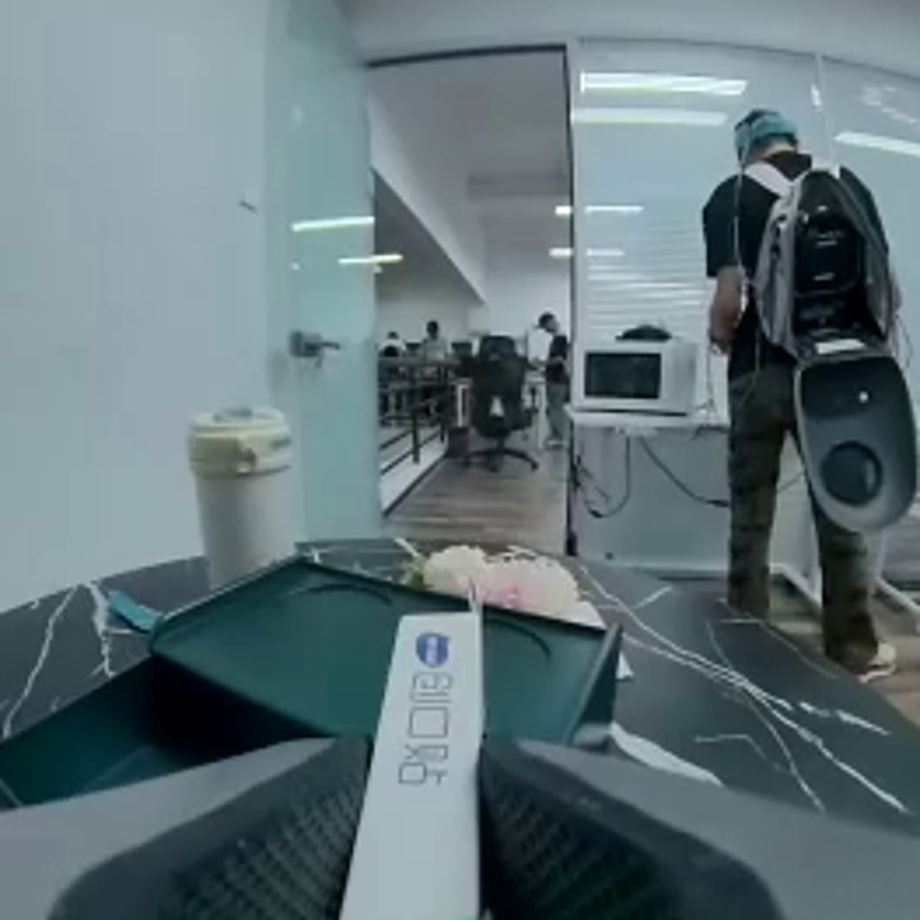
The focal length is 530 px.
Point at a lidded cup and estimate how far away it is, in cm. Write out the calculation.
Position in the image: (236, 494)
Edge pixels: (198, 499), (293, 495)
Size in the image = √((293 − 198)² + (499 − 495)²) = 95 px
True size ≈ 7.9 cm
Distance = focal length × true size / size in the image = 530 × 7.9 / 95 = 44.1 cm
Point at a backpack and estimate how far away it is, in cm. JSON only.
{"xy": [830, 267], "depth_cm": 105.1}
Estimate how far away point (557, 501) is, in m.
3.64
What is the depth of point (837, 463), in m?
1.14
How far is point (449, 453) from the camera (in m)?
4.72
